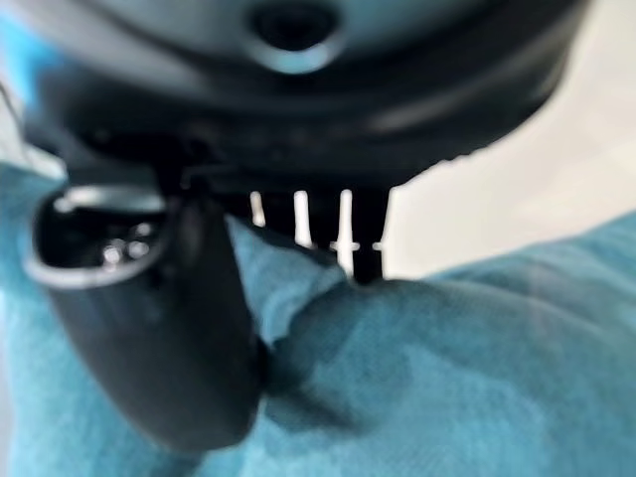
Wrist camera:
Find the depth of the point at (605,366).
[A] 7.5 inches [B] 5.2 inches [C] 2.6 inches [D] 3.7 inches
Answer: [D] 3.7 inches
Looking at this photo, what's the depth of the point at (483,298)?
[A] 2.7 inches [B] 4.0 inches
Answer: [B] 4.0 inches
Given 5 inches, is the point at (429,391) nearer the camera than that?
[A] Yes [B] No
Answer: [A] Yes
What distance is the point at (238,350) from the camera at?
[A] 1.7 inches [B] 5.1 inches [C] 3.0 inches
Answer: [C] 3.0 inches
